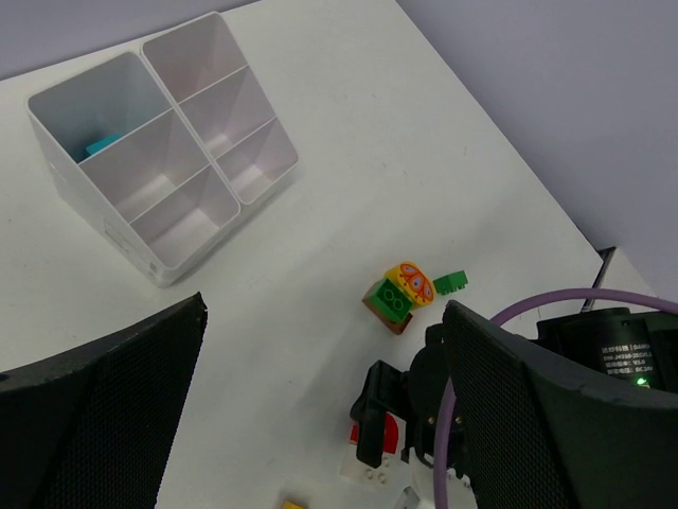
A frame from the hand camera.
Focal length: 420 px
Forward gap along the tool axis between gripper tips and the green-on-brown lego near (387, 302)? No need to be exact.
approximately 0.19 m
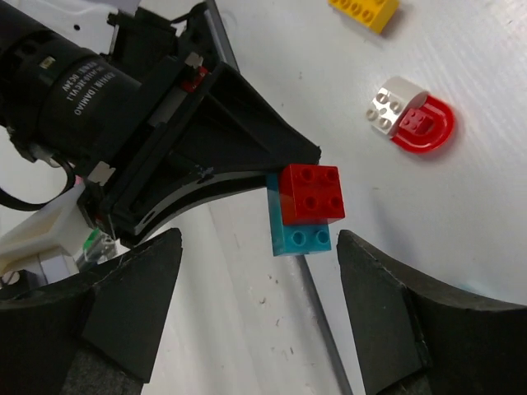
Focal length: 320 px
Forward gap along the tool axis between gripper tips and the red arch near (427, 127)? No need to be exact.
approximately 0.14 m
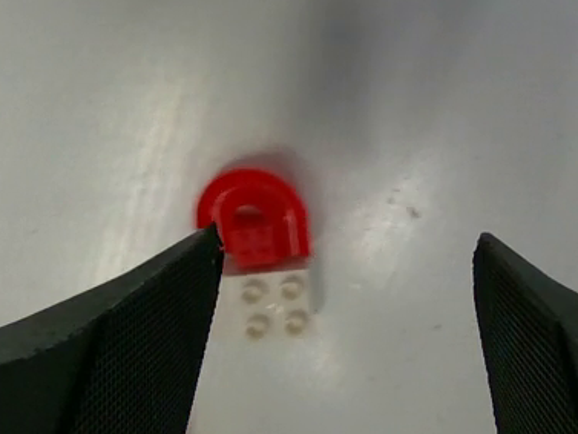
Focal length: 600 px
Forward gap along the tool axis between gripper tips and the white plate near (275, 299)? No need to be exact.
approximately 0.03 m
